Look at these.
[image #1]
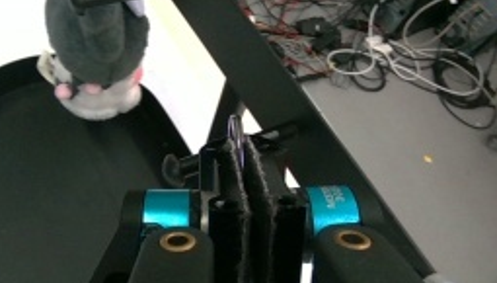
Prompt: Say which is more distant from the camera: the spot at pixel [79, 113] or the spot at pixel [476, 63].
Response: The spot at pixel [476, 63] lies farther out.

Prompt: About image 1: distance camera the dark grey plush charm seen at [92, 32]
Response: Depth: 18.1 cm.

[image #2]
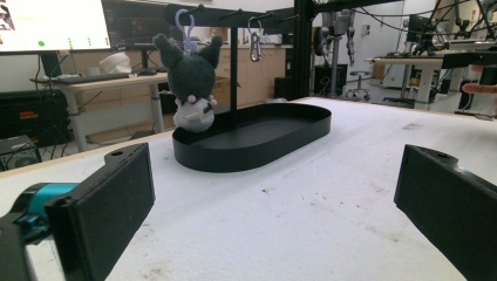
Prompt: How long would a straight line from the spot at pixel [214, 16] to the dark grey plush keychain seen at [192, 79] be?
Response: Estimated: 10.3 cm.

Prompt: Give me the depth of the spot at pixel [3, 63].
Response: Roughly 216.9 cm.

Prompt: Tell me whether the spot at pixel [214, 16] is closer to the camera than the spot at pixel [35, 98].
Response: Yep.

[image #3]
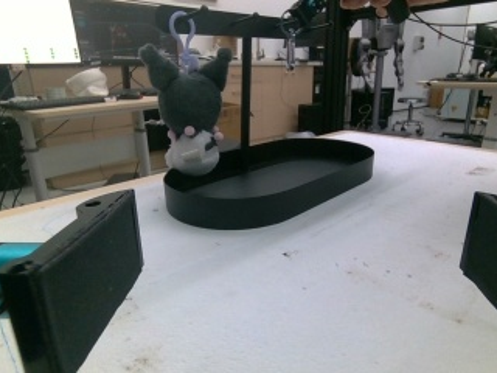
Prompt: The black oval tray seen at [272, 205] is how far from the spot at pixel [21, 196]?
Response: Roughly 245.4 cm in a straight line.

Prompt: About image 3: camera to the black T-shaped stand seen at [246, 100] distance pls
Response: Approximately 42.9 cm.

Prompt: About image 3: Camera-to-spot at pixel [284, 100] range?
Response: Close to 340.3 cm.

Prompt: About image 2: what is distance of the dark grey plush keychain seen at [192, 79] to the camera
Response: It's about 32.9 cm away.

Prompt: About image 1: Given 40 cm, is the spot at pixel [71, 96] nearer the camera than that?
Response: Yep.

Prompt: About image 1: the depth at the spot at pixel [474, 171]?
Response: Roughly 130.4 cm.

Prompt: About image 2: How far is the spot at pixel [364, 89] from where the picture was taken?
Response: 410.3 cm, roughly.

